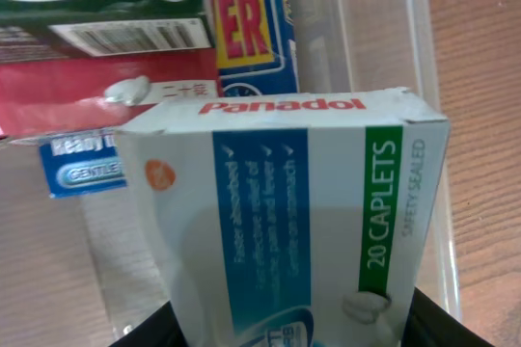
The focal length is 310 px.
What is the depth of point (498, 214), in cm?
18.9
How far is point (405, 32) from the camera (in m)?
0.17
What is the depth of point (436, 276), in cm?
18.6
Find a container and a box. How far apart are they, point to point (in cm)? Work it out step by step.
Container: pixel (72, 290), depth ≈ 15.2 cm
Box: pixel (283, 182), depth ≈ 4.9 cm
Difference across the image ≈ 12.1 cm
Depth difference = 15.2 − 4.9 = 10.3 cm
Total distance = √(difference across the image² + depth difference²) = √(12.1² + 10.3²) = 15.9 cm
